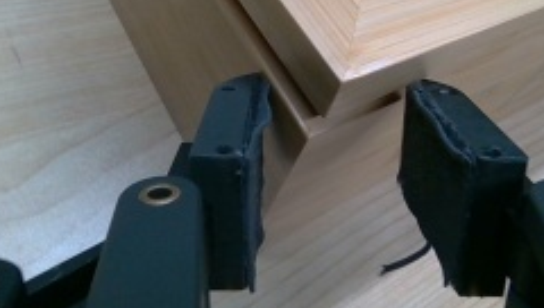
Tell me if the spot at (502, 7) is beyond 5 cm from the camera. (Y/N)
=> Y
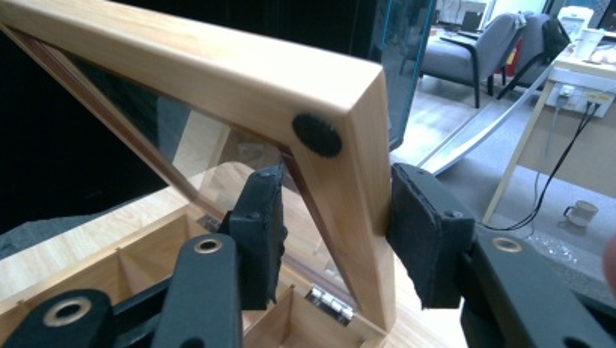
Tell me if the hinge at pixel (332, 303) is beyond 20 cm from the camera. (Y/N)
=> Y
